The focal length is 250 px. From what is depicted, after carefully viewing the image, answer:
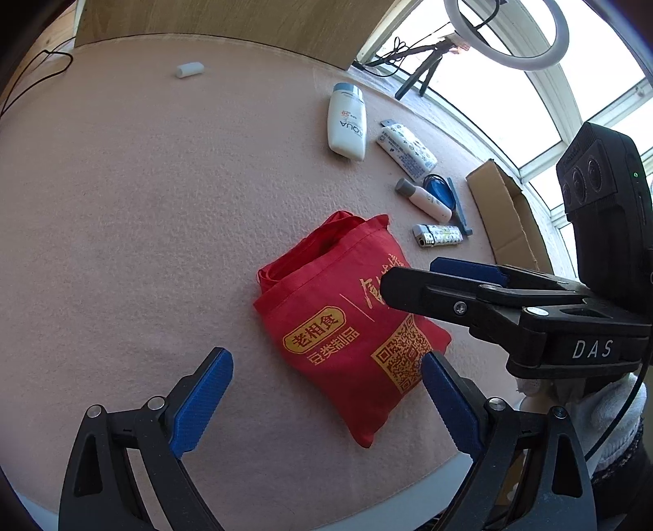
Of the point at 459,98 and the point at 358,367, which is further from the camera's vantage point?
the point at 459,98

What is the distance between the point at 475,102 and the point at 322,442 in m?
0.89

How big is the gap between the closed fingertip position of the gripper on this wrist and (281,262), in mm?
51

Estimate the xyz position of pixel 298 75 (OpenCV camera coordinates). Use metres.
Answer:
(-0.041, -0.275, 0.258)

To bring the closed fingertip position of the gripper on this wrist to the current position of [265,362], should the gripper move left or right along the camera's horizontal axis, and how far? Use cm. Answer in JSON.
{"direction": "left", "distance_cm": 3.5}

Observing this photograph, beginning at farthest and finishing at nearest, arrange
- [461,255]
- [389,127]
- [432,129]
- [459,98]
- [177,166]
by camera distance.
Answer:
[459,98] → [432,129] → [461,255] → [389,127] → [177,166]

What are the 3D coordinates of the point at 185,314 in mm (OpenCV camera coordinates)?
(-77, 19, 120)

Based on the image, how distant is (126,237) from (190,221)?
0.144 ft

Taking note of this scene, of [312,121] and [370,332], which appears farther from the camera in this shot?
[312,121]

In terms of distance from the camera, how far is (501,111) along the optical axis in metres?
0.55

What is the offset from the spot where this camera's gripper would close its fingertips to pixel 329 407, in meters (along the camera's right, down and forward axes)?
(0.001, 0.044, 0.008)

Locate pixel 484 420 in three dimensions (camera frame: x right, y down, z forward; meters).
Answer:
(0.049, 0.045, 0.059)

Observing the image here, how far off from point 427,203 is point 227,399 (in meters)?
0.25

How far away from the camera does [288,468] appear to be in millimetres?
113

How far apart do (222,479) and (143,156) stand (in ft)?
0.71

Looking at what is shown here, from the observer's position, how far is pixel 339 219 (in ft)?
0.48

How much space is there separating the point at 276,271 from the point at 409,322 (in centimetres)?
7.9

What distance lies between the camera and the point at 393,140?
0.818 ft

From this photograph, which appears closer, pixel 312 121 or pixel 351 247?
pixel 351 247

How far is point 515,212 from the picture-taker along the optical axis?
0.28 metres

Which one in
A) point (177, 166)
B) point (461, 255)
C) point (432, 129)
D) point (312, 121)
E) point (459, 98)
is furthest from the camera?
point (459, 98)

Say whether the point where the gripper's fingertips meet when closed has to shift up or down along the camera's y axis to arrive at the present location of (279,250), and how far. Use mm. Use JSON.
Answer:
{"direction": "up", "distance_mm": 52}

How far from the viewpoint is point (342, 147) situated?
0.676 feet

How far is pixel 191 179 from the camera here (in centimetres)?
14.6

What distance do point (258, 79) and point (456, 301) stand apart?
306mm

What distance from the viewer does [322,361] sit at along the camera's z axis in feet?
0.39

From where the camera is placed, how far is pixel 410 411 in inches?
6.44
